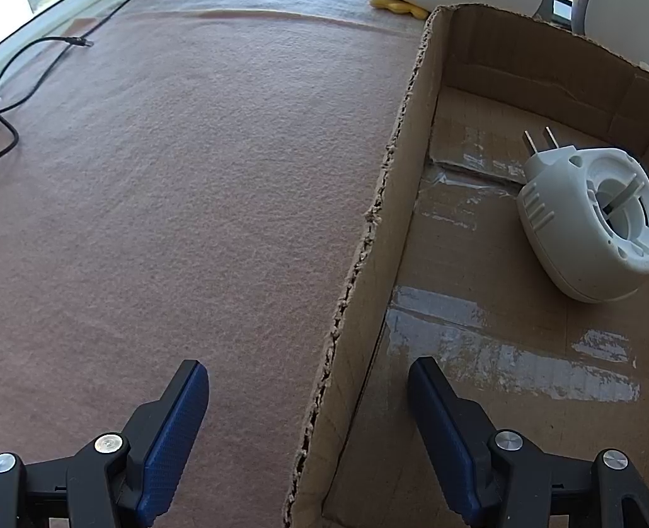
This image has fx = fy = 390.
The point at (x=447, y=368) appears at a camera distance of 12.8 cm.
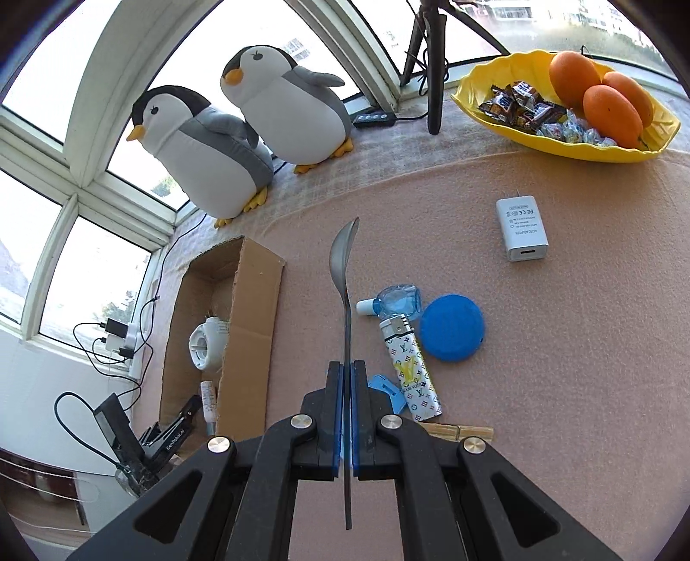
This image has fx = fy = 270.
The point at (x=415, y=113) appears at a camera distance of 29.3 cm.
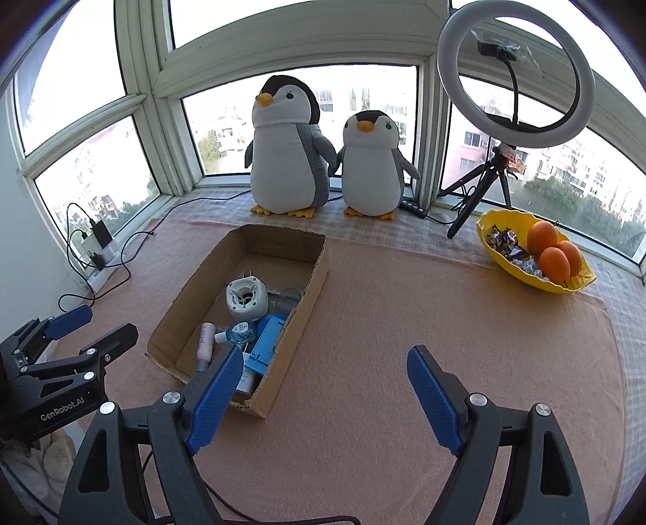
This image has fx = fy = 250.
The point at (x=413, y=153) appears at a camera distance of 46.7 cm.
